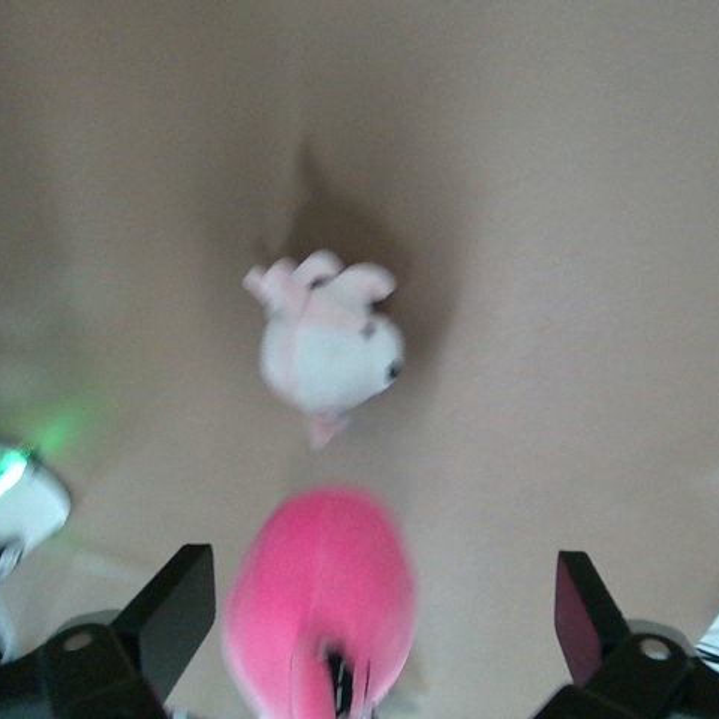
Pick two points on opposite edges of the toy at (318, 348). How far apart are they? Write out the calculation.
Physical span ~ 13.6 cm
Edge pixels: (261, 361), (398, 332)
Span in pixels = sqrt((398 - 261)**2 + (361 - 332)**2) = 140 px
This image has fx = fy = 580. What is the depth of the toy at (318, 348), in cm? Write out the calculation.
Depth = focal length * physical span / span in pixels = 580 * 13.6 / 140 = 56.3 cm
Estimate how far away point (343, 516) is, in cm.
37.7
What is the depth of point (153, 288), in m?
0.636
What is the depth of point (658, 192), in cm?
48.2
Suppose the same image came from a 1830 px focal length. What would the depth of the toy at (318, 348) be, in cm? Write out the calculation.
Depth = focal length * physical span / span in pixels = 1830 * 13.6 / 140 = 177.8 cm
